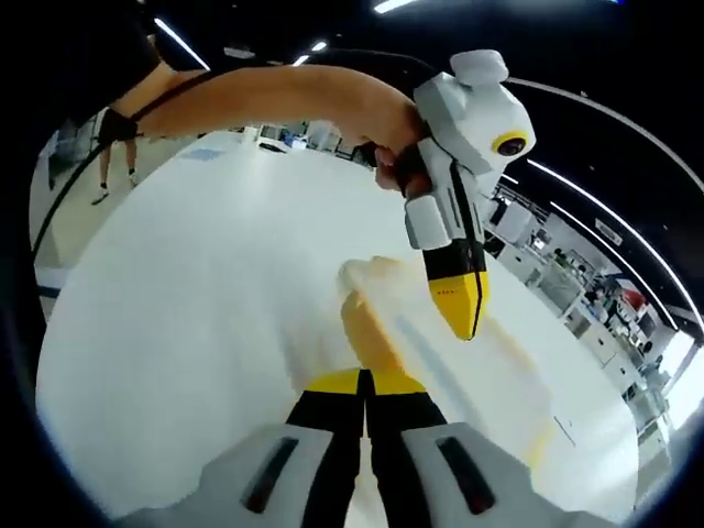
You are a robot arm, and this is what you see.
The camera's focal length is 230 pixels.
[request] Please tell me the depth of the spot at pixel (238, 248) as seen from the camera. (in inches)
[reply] 10.5
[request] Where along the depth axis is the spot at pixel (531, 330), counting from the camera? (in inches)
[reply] 17.3
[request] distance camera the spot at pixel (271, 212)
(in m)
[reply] 0.390
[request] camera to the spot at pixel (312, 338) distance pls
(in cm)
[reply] 20.7
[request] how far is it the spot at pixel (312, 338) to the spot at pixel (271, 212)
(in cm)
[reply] 27.5
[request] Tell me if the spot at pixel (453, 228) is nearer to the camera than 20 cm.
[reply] yes
